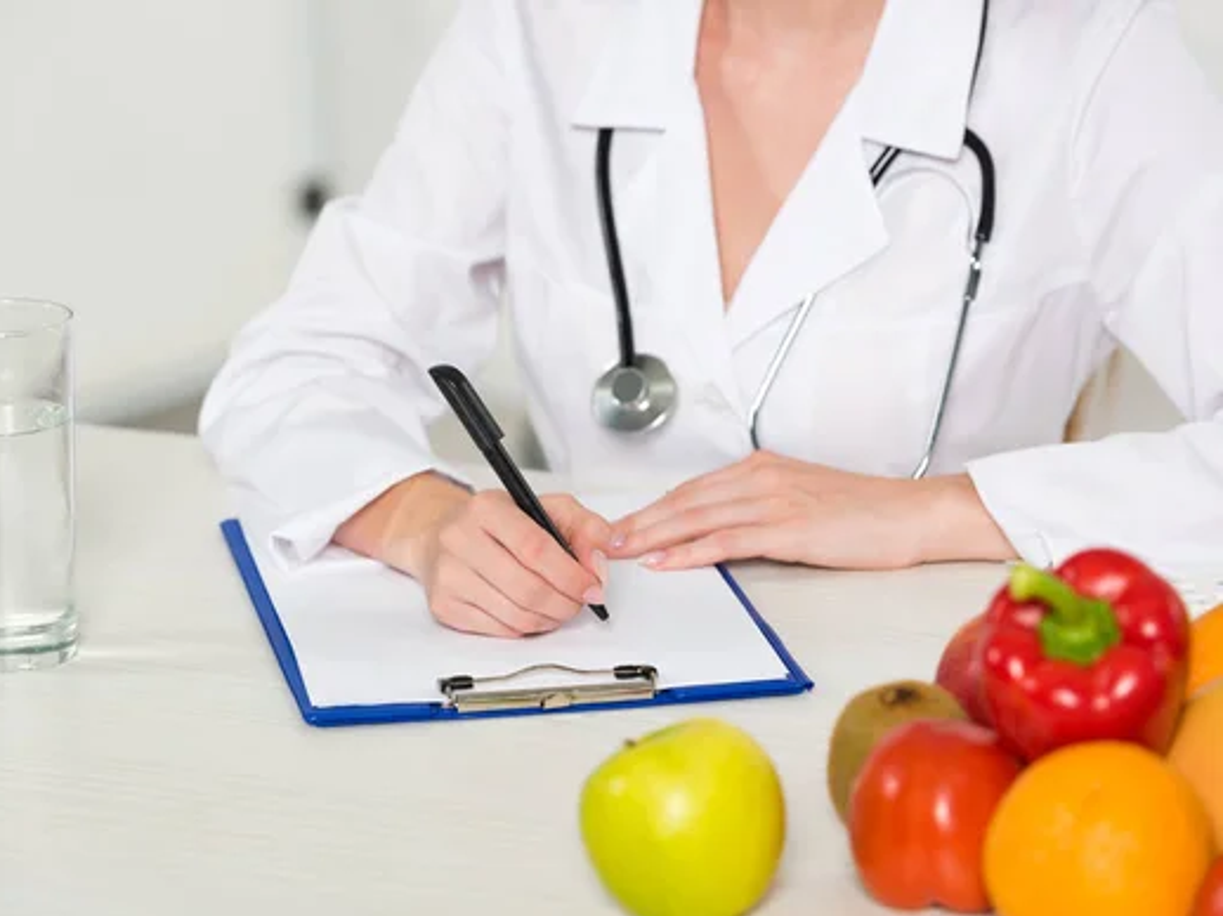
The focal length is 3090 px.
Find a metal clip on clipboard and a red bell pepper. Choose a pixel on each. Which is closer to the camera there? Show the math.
Metal clip on clipboard: at (548, 695), depth ≈ 131.2 cm
Red bell pepper: at (1084, 655), depth ≈ 107.4 cm
Depths: 107.4 < 131.2
Closer: red bell pepper
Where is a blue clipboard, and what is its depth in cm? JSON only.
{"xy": [452, 714], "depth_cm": 130.1}
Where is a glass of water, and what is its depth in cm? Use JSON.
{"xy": [8, 480], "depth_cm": 134.2}
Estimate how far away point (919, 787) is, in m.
1.103
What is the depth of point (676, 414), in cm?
172.4
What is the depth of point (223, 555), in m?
1.498
